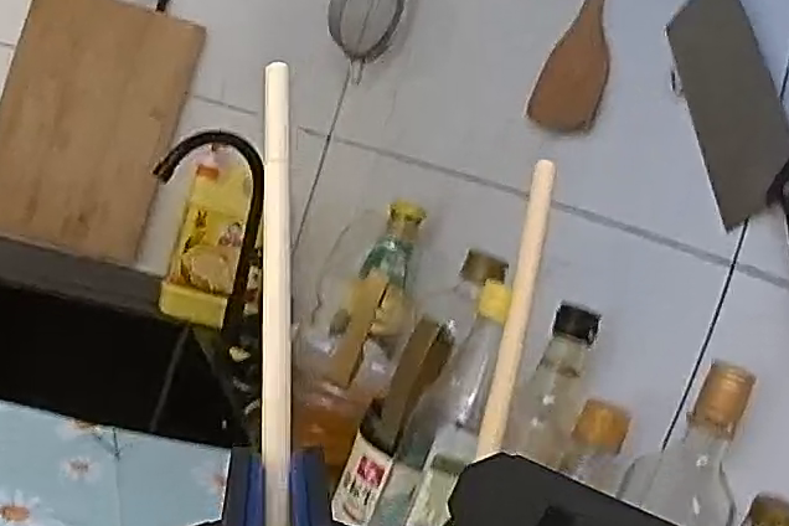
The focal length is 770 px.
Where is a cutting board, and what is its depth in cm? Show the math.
Pixel: (102, 75)
Edge pixels: (49, 244), (122, 2)
Apparent size = sqrt((122 - 49)**2 + (244 - 2)**2) = 253 px
Physical size ~ 36.3 cm
Depth = focal length * physical size / apparent size = 770 * 36.3 / 253 = 110.5 cm
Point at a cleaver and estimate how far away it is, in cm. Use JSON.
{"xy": [743, 130], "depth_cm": 42.4}
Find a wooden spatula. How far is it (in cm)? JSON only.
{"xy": [571, 86], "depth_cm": 61.2}
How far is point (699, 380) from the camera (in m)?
0.436
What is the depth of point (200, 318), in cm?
109.6
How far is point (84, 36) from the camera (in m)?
1.013
